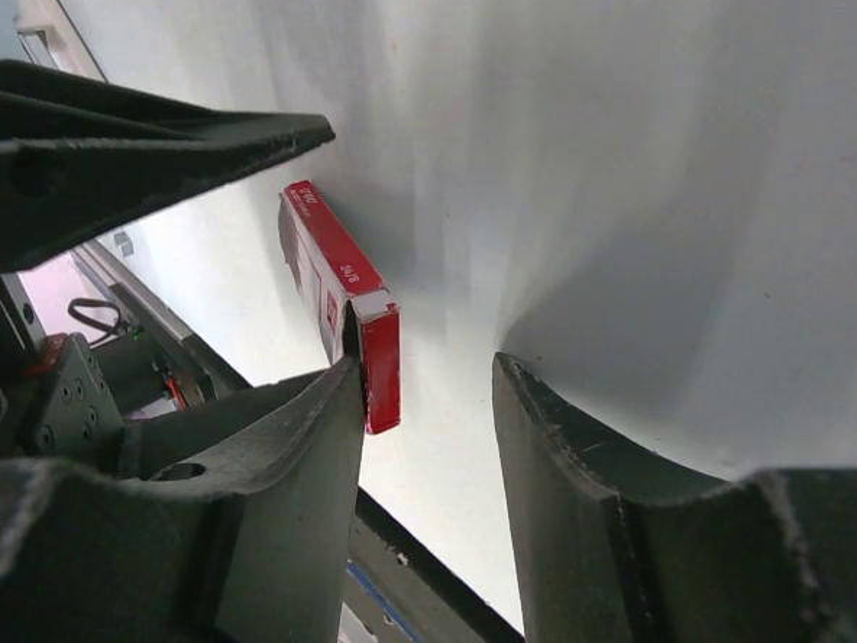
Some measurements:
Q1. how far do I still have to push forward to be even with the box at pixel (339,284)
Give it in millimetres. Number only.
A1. 11

